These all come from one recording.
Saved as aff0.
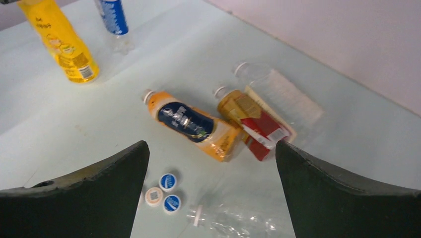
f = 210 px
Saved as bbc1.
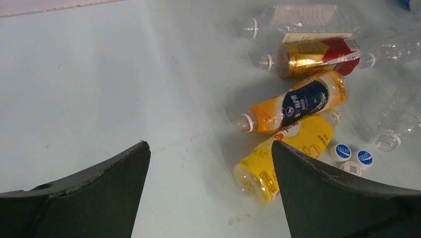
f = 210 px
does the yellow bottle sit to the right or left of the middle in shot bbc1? Right
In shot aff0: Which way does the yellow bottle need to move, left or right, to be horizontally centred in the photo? Right
